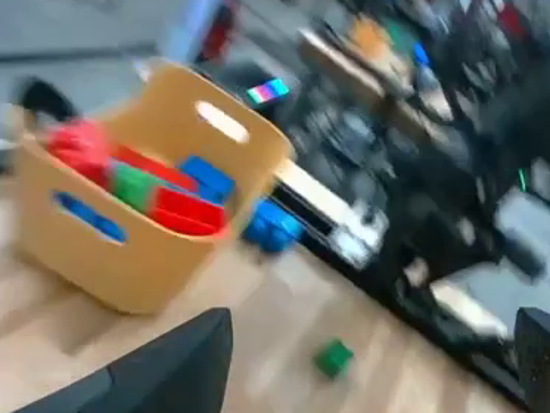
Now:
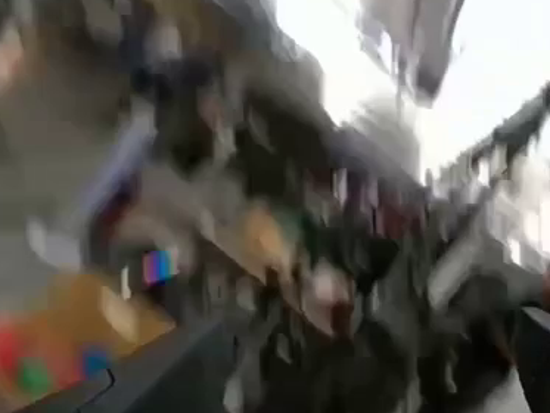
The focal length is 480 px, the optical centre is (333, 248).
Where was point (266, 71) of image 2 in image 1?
out of view
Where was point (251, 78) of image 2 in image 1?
out of view
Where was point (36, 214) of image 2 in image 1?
[142, 48]
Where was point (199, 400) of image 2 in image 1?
on the gripper
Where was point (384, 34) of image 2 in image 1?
out of view
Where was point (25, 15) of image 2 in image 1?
out of view
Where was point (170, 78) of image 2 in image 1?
out of view
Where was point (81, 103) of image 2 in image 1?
out of view
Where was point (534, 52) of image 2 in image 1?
out of view
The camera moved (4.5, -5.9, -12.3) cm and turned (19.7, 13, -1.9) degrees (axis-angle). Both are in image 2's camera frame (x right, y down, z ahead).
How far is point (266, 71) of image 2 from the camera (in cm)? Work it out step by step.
In image 1: out of view, so can't triangulate
Depth ≈ 430.5 cm
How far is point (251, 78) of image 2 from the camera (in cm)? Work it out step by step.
In image 1: out of view, so can't triangulate
Depth ≈ 430.7 cm
